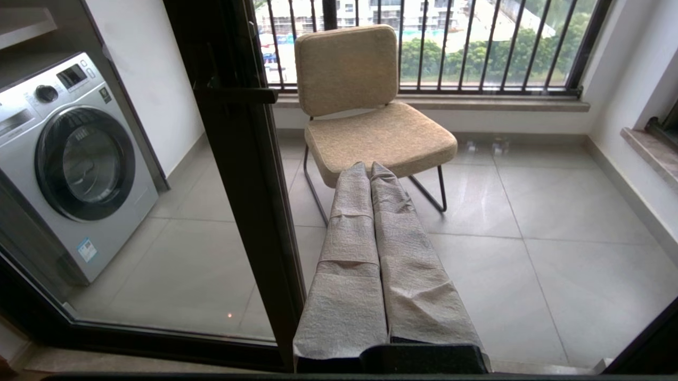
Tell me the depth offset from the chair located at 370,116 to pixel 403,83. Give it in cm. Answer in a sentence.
Behind the chair located at 370,116, at a greater camera distance, sits pixel 403,83, by 39 cm.
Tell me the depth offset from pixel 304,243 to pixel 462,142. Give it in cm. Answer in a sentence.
Behind pixel 304,243, at a greater camera distance, sits pixel 462,142, by 49 cm.
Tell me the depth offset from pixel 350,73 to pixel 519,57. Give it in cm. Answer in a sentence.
Behind pixel 350,73, at a greater camera distance, sits pixel 519,57, by 27 cm.
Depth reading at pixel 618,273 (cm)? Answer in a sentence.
From the viewpoint of this photo, pixel 618,273 is 135 cm away.
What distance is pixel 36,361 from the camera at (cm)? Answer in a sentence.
In this image, the depth of pixel 36,361 is roughly 120 cm.
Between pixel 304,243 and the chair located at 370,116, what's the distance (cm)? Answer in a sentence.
The Euclidean distance from pixel 304,243 to the chair located at 370,116 measures 69 cm.
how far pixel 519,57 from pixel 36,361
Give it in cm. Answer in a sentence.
Going straight from pixel 519,57 to pixel 36,361 covers 256 cm.
